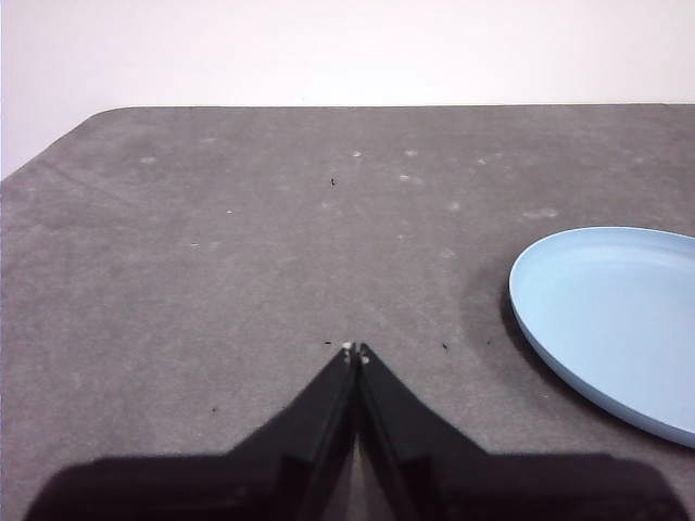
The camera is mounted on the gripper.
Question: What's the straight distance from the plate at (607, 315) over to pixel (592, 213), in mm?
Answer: ~165 mm

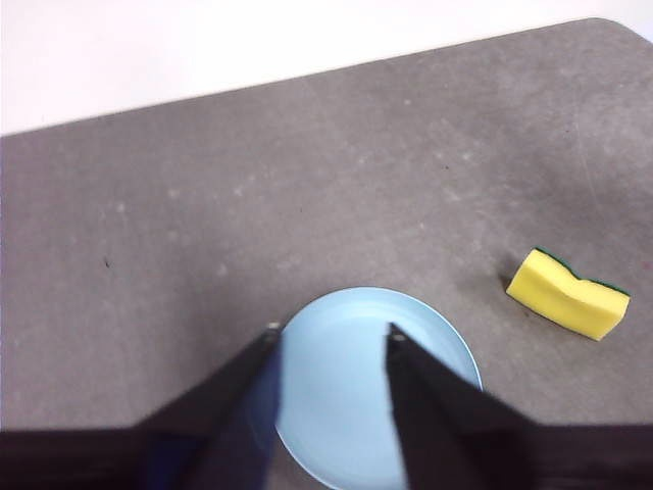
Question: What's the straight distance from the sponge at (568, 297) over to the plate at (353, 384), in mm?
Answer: ~239 mm

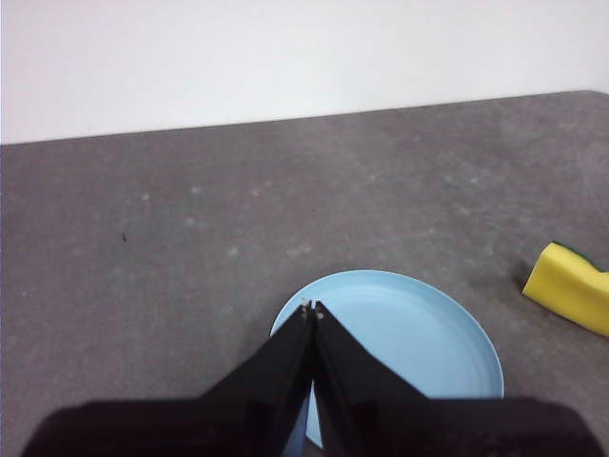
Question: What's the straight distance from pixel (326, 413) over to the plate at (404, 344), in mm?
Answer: ~337 mm

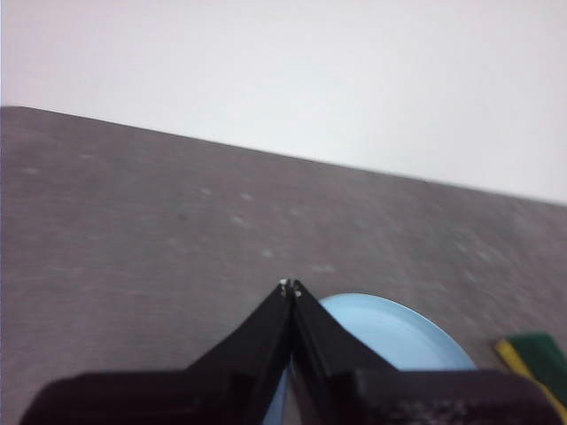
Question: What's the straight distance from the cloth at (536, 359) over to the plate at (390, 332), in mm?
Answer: ~173 mm

